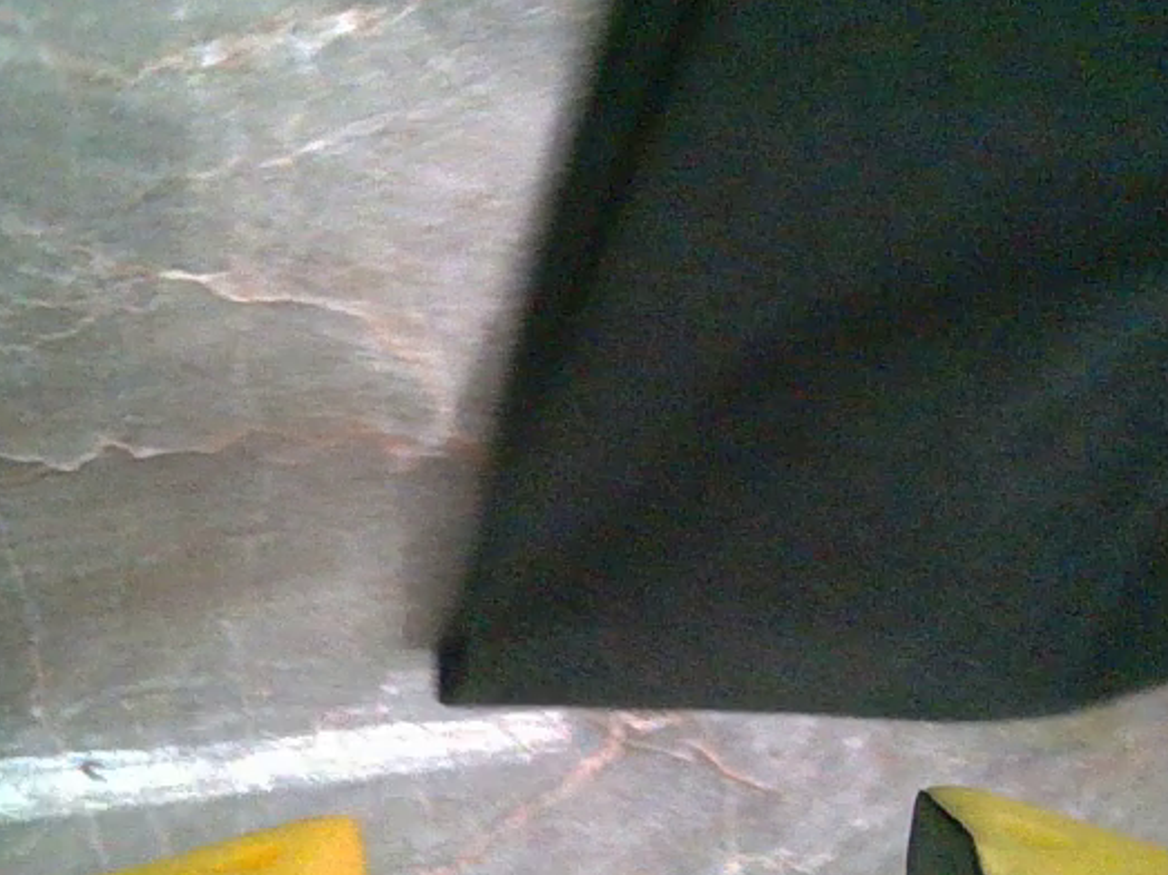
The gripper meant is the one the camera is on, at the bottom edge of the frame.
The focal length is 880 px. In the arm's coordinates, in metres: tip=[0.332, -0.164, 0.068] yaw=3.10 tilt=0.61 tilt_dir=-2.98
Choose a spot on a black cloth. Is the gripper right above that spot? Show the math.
Black cloth: pixel (930, 389)
Going straight down, the gripper lands at: (452, 654)
Error right in the image ≈ 0.099 m
Error up in the image ≈ 0.028 m
Image right, in the arm's axes = (cos(yaw), sin(yaw)) = (cos(3.10), sin(3.10)) = (-0.999, 0.042)
Image up, in the arm's axes = (-sin(yaw), cos(yaw)) = (-0.042, -0.999)
Move = error right * image right + error up * image up = 0.099 * (-0.999, 0.042) + 0.028 * (-0.042, -0.999) = (-0.100, -0.024) m
Target = tip + move = (0.332, -0.164) + (-0.100, -0.024) = (0.232, -0.188) m
Length of the move = sqrt((-0.100)^2 + (-0.024)^2) = 0.103 m
Lined up (within 0.02 m)? 0.103 >= 0.02, so no
